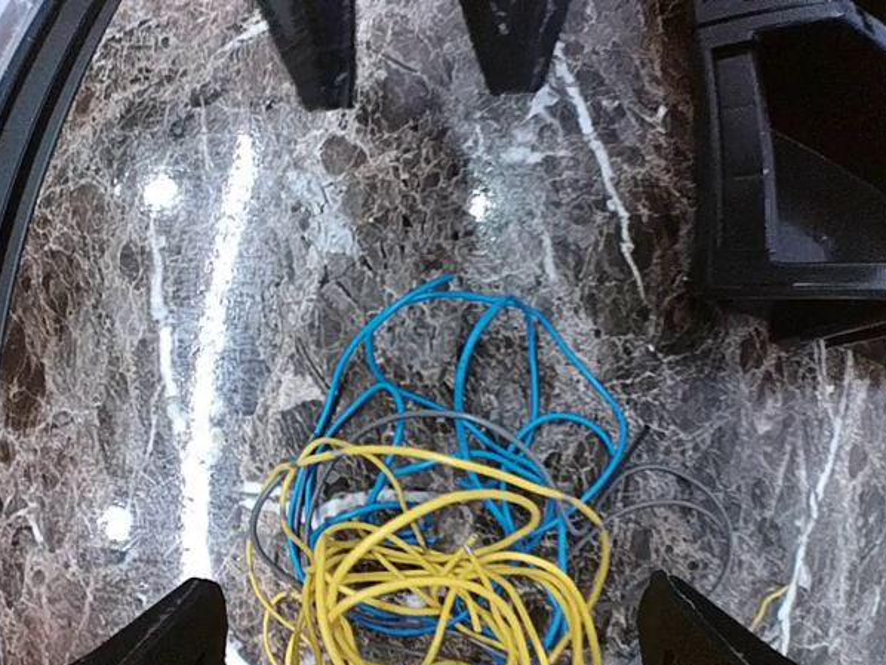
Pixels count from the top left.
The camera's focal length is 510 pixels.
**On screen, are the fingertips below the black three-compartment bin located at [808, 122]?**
yes

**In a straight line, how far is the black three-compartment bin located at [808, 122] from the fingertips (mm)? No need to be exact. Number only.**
253

